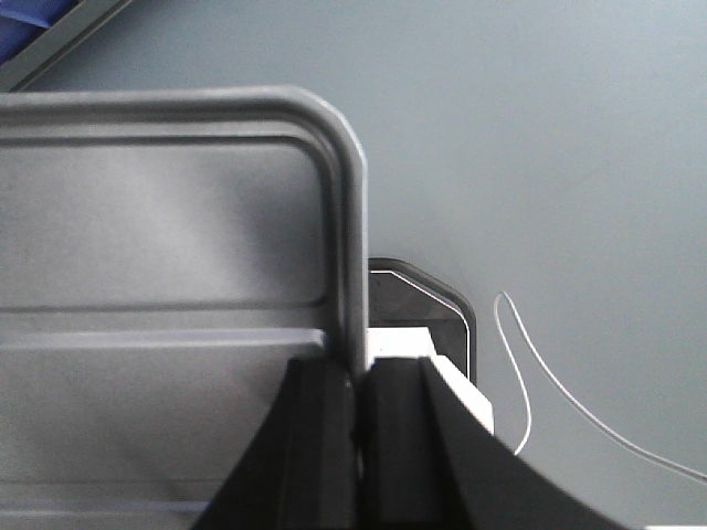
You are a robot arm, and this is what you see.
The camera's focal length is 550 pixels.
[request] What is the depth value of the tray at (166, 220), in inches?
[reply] 4.6
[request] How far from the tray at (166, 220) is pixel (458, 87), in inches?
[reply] 34.0
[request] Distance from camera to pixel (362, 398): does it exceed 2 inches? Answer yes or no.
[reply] Yes.
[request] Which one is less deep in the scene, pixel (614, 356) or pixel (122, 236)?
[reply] pixel (122, 236)
